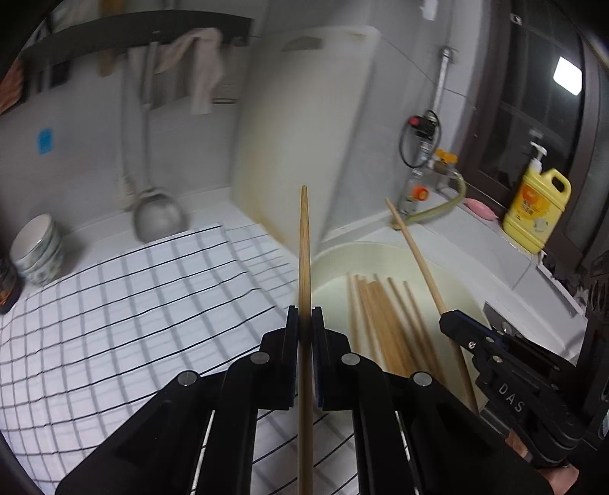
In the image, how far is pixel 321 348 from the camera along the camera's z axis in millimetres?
87

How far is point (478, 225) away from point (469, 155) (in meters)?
0.239

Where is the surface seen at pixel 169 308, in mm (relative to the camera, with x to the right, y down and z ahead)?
(-183, 73, 274)

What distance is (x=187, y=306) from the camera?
11.13 inches

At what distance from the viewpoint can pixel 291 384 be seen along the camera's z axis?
7.1 cm

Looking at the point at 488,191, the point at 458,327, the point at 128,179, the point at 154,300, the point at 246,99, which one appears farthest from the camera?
the point at 488,191

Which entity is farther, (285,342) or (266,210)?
(266,210)

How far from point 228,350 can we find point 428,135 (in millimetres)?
542

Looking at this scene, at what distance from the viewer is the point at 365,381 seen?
6.6 centimetres

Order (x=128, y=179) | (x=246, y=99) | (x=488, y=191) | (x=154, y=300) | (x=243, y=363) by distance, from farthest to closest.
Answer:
(x=488, y=191) → (x=246, y=99) → (x=128, y=179) → (x=154, y=300) → (x=243, y=363)

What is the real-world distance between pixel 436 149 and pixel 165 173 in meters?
0.583

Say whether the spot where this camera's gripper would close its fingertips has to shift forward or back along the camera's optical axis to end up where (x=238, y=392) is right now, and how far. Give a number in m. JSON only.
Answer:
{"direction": "back", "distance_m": 0.071}

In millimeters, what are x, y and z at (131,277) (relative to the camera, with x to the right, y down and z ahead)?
(-266, 35, 286)

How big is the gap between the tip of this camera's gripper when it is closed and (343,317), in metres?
0.182

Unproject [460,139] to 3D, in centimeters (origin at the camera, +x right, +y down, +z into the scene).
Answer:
(41.1, -30.2, 45.9)

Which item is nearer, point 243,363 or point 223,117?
point 243,363

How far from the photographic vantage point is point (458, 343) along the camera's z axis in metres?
0.132

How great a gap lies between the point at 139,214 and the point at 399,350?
44.5cm

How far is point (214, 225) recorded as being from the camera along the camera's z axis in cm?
39.0

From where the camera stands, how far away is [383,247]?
0.351 meters

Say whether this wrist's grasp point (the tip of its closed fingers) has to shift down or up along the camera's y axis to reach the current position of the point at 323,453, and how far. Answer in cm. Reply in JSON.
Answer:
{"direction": "down", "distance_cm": 16.7}

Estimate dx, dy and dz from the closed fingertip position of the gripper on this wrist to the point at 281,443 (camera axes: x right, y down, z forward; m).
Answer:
(-0.023, 0.154, 0.046)

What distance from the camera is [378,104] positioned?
298mm

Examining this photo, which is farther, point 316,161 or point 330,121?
point 316,161

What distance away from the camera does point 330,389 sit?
7.0 cm

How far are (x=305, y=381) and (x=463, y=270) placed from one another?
552mm

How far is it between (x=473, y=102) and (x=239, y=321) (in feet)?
2.400
